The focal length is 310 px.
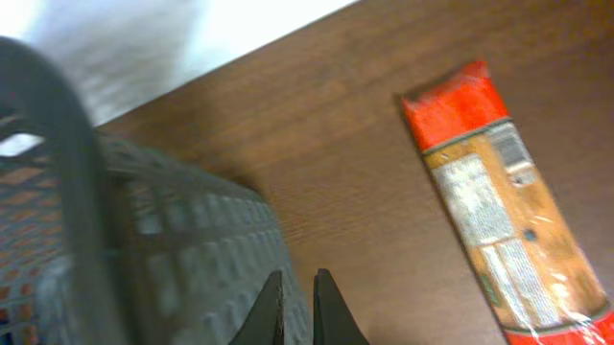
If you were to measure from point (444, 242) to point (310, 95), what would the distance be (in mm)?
222

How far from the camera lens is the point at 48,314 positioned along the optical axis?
36.2cm

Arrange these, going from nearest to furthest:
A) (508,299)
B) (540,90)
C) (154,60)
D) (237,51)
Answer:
1. (508,299)
2. (540,90)
3. (154,60)
4. (237,51)

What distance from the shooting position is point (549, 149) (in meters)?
0.303

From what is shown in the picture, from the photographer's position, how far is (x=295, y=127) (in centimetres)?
37.6

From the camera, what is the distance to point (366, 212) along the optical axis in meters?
0.345

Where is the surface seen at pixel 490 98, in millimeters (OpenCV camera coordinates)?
(179, -71, 297)

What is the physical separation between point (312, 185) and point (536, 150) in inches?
9.12

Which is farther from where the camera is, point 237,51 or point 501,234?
point 237,51

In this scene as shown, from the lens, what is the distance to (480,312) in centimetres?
30.6

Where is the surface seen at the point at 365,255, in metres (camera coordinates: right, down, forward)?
(0.066, 0.092, 0.341)

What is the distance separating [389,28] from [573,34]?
0.588 ft

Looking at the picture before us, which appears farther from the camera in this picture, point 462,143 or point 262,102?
point 262,102

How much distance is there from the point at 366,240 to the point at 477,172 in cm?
13.1

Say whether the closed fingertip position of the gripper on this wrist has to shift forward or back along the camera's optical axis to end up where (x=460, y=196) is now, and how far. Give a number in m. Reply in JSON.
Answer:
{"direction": "forward", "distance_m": 0.200}

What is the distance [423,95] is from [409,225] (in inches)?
5.45

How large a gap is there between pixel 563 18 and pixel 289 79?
29.2cm

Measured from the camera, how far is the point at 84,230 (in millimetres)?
104

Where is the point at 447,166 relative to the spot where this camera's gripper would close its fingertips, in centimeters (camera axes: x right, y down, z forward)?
(13.9, -4.0, 20.5)

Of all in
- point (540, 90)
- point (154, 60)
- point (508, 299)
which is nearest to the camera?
point (508, 299)

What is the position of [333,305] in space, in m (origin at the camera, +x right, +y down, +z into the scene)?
(0.007, 0.030, 0.071)

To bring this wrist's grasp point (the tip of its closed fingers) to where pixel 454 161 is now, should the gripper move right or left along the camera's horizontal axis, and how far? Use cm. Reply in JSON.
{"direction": "right", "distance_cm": 14.4}

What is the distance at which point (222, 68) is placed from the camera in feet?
1.353

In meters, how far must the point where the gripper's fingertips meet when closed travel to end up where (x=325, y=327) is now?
0.031

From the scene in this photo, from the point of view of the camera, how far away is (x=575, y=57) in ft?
0.998

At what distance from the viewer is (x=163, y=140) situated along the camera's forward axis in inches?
16.78

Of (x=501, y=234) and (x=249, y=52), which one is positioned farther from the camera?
(x=249, y=52)
